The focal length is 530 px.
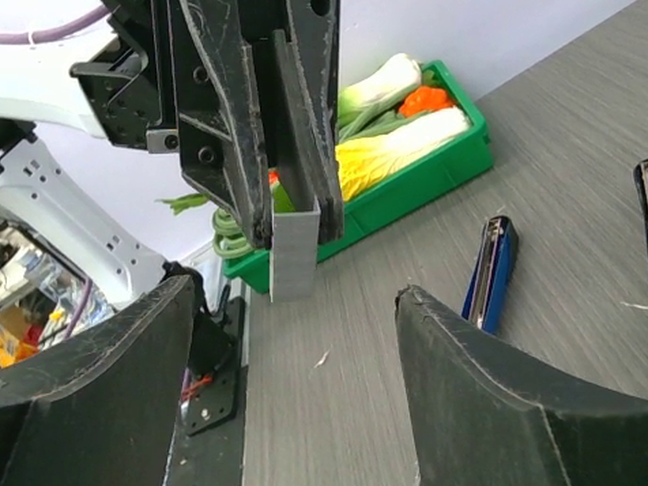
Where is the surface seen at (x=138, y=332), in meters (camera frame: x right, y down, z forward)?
(-0.035, 0.017, 0.099)

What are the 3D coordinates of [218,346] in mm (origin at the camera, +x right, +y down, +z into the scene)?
(-125, 122, 629)

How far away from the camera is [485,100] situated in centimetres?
73.2

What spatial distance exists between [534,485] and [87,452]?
0.196ft

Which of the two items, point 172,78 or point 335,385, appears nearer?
point 172,78

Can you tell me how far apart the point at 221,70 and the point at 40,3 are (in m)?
0.66

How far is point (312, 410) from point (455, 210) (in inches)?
10.53

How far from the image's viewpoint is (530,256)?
19.47 inches

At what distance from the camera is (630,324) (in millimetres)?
395

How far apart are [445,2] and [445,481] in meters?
0.75

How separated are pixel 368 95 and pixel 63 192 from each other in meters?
0.40

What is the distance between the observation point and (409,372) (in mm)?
129

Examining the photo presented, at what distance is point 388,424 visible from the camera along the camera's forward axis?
0.46 meters

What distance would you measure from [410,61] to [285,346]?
1.313ft

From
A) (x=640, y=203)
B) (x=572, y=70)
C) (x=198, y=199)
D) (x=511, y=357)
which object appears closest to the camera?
(x=511, y=357)

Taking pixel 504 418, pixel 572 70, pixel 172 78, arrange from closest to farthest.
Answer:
pixel 504 418, pixel 172 78, pixel 572 70

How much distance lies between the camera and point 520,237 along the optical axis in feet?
1.70

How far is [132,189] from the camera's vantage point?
865 mm

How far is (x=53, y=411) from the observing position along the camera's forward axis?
65 mm

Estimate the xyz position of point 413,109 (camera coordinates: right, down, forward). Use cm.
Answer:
(11.3, -16.9, 67.6)

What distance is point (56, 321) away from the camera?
97.4 cm

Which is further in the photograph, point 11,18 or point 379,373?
point 11,18

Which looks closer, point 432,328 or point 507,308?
point 432,328
